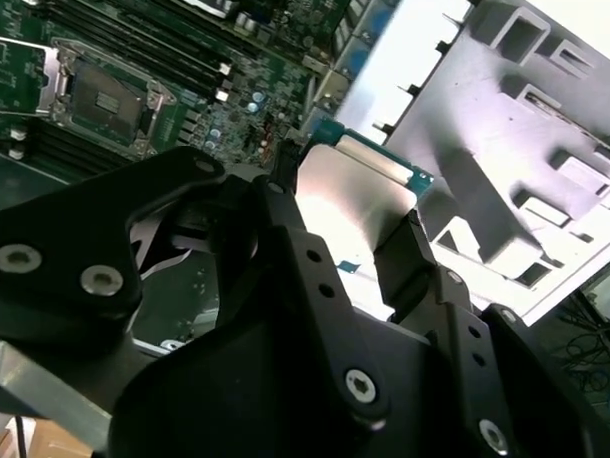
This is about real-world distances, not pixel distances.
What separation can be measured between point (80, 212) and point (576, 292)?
1577 mm

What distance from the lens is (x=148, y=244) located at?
0.097 meters

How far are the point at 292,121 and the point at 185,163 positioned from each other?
0.240 m

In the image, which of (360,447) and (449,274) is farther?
(449,274)

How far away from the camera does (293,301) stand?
0.260 feet

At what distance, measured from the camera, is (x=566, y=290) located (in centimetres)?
45.1

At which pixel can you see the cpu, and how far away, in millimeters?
(346, 200), 149 millimeters

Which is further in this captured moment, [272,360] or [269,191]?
[269,191]

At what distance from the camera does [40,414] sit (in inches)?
2.61

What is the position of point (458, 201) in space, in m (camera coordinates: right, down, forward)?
(0.128, -0.023, 0.330)

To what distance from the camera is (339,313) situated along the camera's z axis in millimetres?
79

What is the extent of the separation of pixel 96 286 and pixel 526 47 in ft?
1.042

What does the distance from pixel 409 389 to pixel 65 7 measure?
35.0 cm

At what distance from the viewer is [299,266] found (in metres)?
0.085

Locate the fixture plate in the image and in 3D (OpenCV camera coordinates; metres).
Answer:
(516, 177), at (0.200, -0.049, 0.371)

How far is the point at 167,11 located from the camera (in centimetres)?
28.9

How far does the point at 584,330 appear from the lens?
5.266 feet

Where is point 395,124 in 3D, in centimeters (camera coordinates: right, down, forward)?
(8.0, -9.2, 34.8)

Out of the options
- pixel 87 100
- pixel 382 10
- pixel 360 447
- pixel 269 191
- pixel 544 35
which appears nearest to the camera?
pixel 360 447
